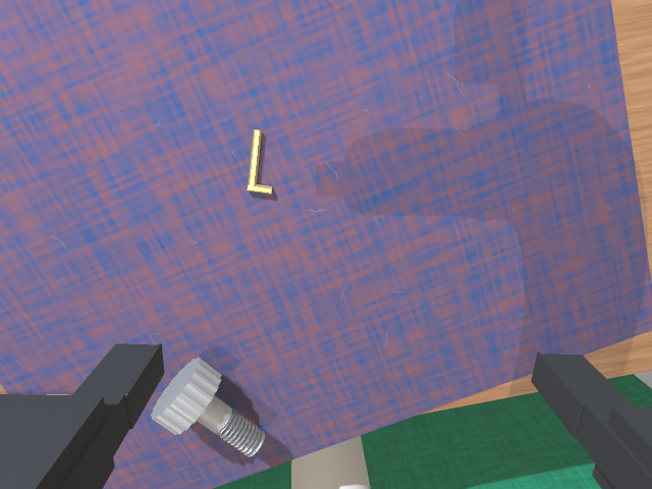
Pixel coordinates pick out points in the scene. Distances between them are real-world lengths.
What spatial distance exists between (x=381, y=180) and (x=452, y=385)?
0.572 feet

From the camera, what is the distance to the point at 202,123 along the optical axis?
0.261 metres

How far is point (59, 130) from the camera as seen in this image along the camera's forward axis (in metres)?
0.258

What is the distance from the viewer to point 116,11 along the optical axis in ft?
0.787

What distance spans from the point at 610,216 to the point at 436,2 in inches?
7.43

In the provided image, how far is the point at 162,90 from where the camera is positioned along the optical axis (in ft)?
0.834

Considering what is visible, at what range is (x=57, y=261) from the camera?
0.283 meters

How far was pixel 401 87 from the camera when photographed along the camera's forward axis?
26.2cm

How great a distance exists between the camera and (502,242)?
29.9 centimetres

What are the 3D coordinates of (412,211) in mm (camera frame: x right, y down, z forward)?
(58, -22, 287)

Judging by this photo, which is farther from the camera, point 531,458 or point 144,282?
point 531,458

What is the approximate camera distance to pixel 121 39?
244 millimetres

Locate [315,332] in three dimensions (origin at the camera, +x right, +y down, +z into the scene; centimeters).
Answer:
(-0.8, 6.5, 31.1)

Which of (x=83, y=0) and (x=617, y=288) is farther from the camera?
(x=617, y=288)

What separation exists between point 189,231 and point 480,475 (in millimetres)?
565

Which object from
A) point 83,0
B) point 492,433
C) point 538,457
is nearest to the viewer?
point 83,0

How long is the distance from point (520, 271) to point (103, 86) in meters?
0.300
